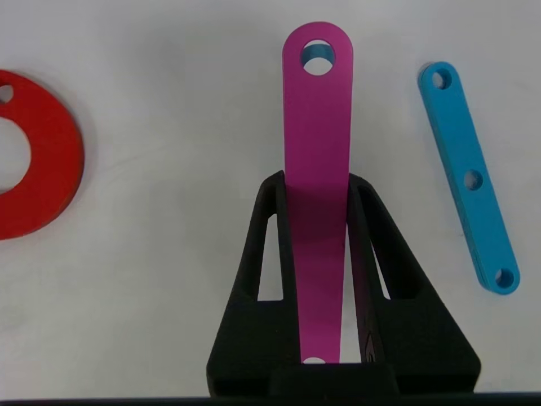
**Question:** What's the range from the camera to the blue bar at pixel x=468, y=180?
**Answer:** That's 17 cm.

**Question:** Please determine how far apart the red curve at pixel x=56, y=159 and the pink bar at pixel x=318, y=141 are.
**Answer:** roughly 11 cm

**Question:** Please tell me the depth of the pink bar at pixel x=318, y=141 as seen from the camera.
**Answer:** Roughly 11 cm from the viewpoint.

**Question:** What's the depth to the spot at pixel x=319, y=210?
**Answer:** Roughly 11 cm from the viewpoint.

**Question:** Give the depth of the spot at pixel x=486, y=168 relative to the camera.
**Answer:** Depth: 18 cm.

**Question:** Work out whether the spot at pixel x=314, y=262 or the spot at pixel x=9, y=171 is the more distant one.
**Answer:** The spot at pixel x=9, y=171 is deeper.

